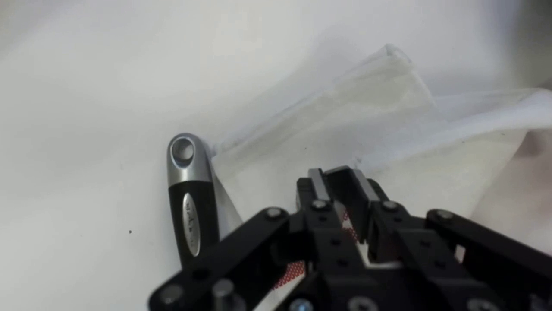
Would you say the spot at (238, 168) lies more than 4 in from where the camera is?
yes
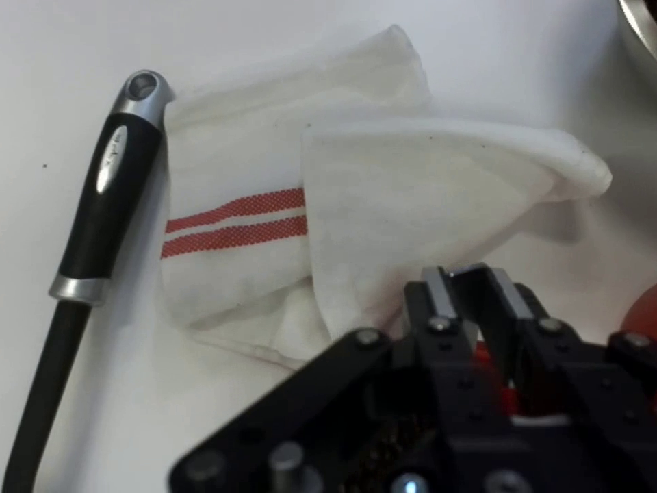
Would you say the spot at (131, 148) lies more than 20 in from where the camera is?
no
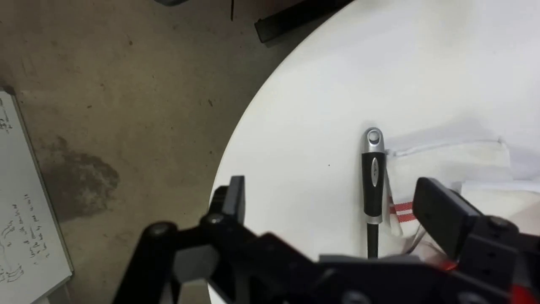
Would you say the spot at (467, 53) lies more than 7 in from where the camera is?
yes
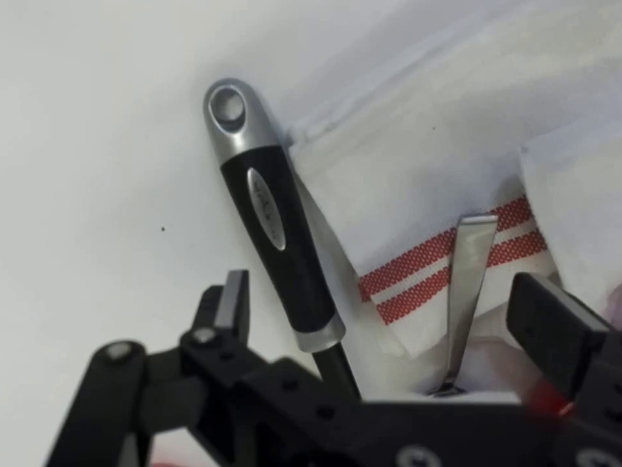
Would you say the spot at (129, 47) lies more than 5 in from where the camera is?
yes
